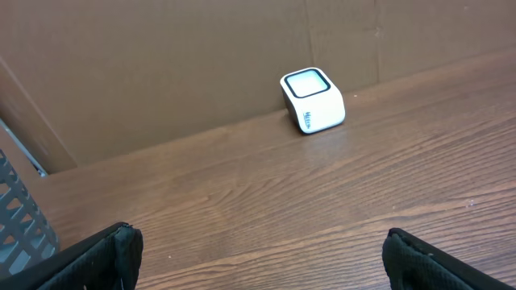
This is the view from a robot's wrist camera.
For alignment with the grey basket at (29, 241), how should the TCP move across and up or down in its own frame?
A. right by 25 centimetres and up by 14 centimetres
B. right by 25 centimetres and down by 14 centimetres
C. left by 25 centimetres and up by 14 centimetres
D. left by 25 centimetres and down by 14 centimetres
D
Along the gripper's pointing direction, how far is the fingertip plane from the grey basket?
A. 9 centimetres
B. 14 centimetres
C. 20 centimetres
B
